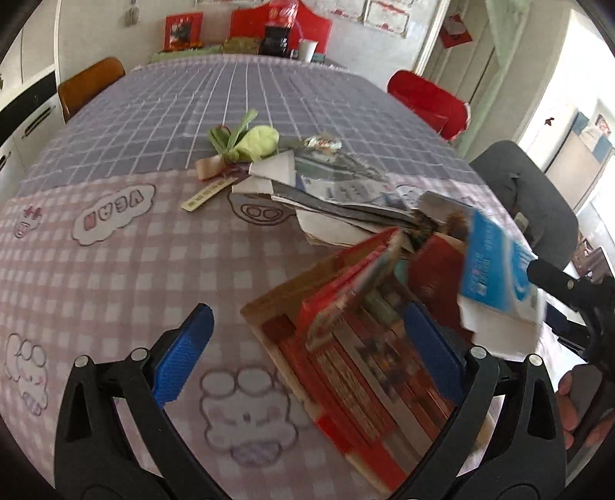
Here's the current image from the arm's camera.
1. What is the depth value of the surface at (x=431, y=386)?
about 4.2 in
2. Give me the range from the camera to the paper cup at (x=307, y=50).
about 27.5 in
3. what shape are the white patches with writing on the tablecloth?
they're shaped like puffy clouds.
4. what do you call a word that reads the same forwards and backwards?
a palindrome
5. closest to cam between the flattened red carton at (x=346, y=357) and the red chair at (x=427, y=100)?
the flattened red carton
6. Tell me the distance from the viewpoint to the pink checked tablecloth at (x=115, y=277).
about 5.0 in
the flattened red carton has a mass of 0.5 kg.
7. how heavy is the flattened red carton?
its mass is 0.5 kg.
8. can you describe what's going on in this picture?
a black gripper with blue pads is reaching over a long table covered with a checked, cartoon-patterned tablecloth. there's a pile of crumpled packaging and papers on it, including a red carton, plus a leafy green scrap. red chairs and a bottle of dark drink can be seen further back.
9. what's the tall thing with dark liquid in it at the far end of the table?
it's a bottle of dark drink.
